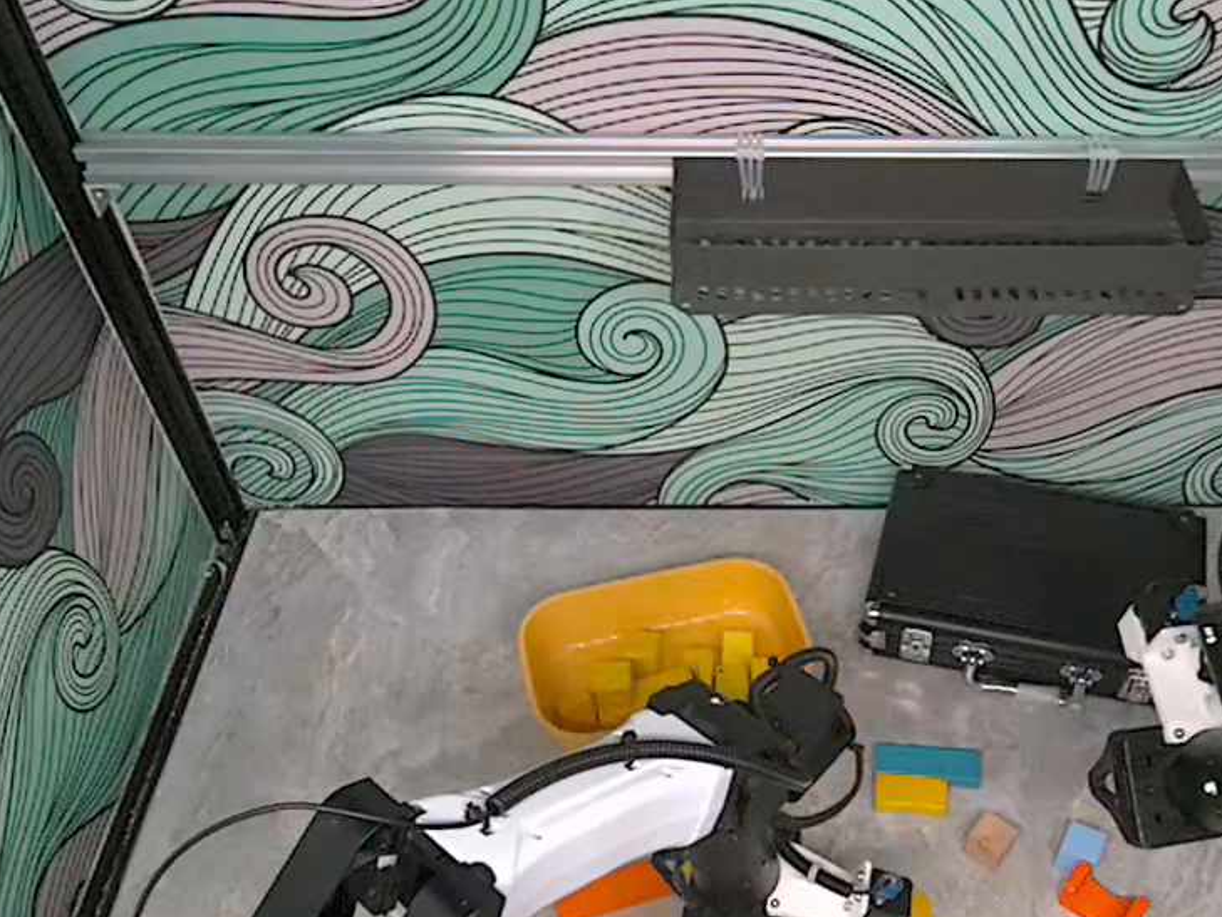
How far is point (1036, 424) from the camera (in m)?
1.209
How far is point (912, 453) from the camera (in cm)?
122.5
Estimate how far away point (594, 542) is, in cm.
121.5
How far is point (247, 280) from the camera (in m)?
1.074
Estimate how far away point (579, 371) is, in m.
1.157
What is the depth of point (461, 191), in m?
1.022
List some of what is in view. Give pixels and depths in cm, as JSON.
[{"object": "orange arch block", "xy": [1083, 894], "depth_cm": 95.3}, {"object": "natural wood square block", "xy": [991, 839], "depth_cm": 97.3}, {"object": "yellow block under teal", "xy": [895, 797], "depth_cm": 101.7}]
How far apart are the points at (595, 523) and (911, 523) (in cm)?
31.7
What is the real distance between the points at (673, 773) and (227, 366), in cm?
77.2
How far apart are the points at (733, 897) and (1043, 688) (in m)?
0.408
